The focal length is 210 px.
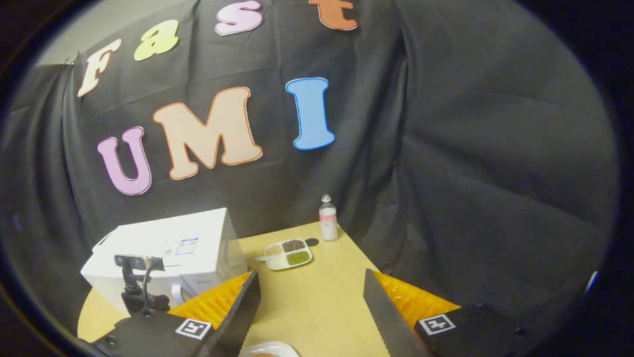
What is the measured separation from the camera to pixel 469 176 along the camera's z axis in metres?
0.57

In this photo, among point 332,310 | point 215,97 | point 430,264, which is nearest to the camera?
point 332,310

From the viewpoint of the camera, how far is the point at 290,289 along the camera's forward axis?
0.51 meters

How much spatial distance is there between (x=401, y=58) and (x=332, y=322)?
107.5cm

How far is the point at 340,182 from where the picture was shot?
826mm

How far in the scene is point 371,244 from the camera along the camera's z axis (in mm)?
982

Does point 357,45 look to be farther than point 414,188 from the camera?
No

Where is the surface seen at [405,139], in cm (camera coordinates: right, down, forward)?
(38.3, -19.4, 82.4)

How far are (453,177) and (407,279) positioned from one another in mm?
736

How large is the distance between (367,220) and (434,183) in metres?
0.38

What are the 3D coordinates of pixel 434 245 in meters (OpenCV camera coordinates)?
(0.527, 0.329, 0.771)

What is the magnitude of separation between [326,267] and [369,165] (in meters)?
0.50

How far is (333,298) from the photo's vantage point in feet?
1.53

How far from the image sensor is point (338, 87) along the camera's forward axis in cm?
70.9

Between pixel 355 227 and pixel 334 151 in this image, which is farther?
pixel 355 227

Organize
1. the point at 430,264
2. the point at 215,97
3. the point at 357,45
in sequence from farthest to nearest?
the point at 430,264, the point at 357,45, the point at 215,97

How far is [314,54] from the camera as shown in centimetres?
63.9

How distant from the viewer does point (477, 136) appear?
0.50 m

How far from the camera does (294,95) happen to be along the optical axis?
67.4cm

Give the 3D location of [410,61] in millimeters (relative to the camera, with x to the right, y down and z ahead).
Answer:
(389, -554, 663)

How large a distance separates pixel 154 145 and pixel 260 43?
1.865 ft

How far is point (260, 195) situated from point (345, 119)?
0.46 meters
